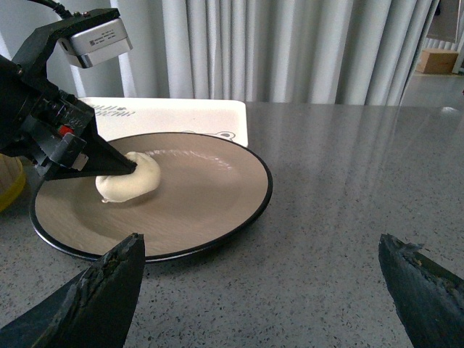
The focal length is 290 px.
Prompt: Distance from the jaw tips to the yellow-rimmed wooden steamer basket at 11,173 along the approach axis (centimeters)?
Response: Approx. 21.2 centimeters.

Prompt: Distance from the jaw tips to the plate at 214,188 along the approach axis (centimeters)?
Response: Approx. 19.4 centimeters.

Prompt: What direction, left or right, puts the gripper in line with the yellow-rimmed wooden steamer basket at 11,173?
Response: Left.

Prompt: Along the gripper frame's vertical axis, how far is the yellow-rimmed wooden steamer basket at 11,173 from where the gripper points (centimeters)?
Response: 9.2 centimeters down.

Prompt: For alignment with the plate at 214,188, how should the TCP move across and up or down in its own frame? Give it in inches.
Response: 1.1 inches left, 4.0 inches down.

